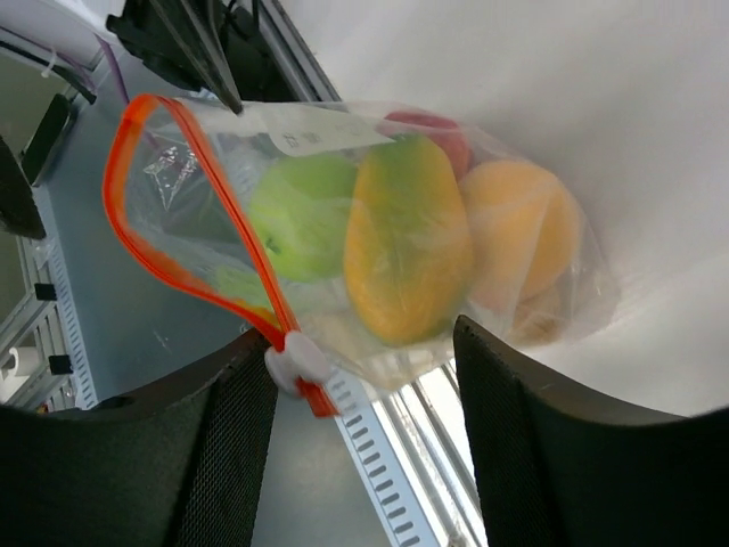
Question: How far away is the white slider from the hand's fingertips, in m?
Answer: 0.038 m.

